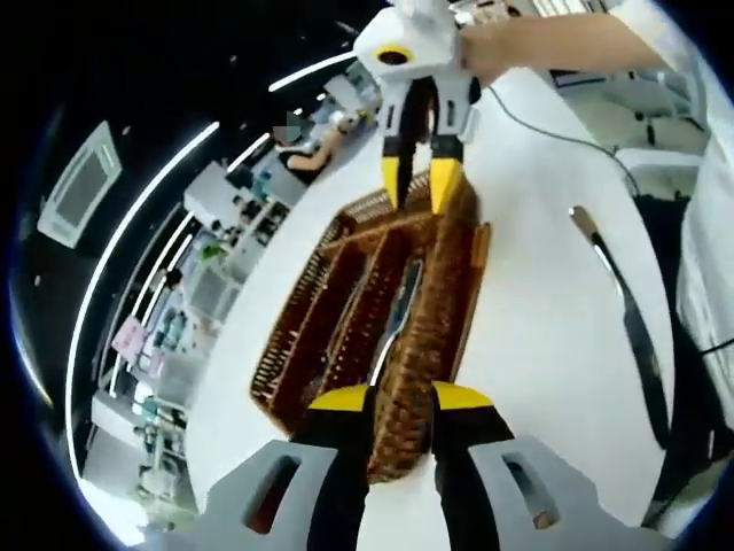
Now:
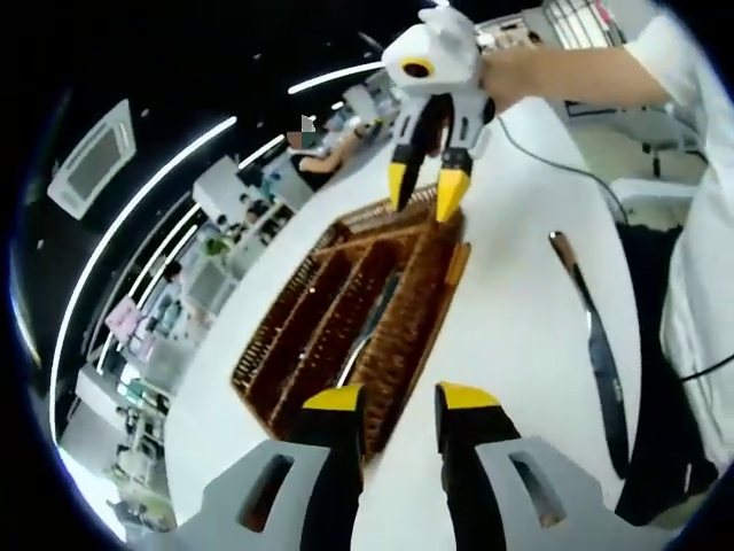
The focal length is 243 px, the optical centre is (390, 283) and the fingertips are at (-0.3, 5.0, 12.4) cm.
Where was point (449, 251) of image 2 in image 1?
[469, 234]
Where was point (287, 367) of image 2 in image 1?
[309, 373]
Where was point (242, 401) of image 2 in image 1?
[266, 414]
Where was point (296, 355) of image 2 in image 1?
[318, 359]
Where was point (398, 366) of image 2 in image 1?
[435, 362]
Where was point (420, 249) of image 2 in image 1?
[443, 234]
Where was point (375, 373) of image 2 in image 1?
[415, 373]
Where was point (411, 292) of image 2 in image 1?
[440, 281]
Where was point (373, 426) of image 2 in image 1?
[416, 428]
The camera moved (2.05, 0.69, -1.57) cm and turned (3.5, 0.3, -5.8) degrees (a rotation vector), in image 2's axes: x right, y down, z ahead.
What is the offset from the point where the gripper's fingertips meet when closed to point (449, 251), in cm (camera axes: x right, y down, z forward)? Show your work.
In image 1: (469, 234)
Lens distortion: too large to triangulate
Depth ≈ 26.4 cm
Right of the camera = (x - centre x) × depth / focal length = (449 - 390) × 26.4 / 243 = 6.4 cm
Down from the camera = (y - centre y) × depth / focal length = (251 - 283) × 26.4 / 243 = -3.5 cm
Offset = (right, down, depth) - fingertips = (6.4, -3.5, 26.4) - (-0.3, 5.0, 12.4) = (6.7, -8.5, 14.0) cm
Between the fingers? no
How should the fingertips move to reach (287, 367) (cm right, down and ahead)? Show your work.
In image 1: (309, 373)
Lens distortion: too large to triangulate
Depth ≈ 27.8 cm
Right of the camera ≈ -13.2 cm
Down from the camera ≈ 10.8 cm
Offset = (right, down, depth) - fingertips = (-13.2, 10.8, 27.8) - (-0.3, 5.0, 12.4) = (-12.9, 5.8, 15.4) cm
Between the fingers? no
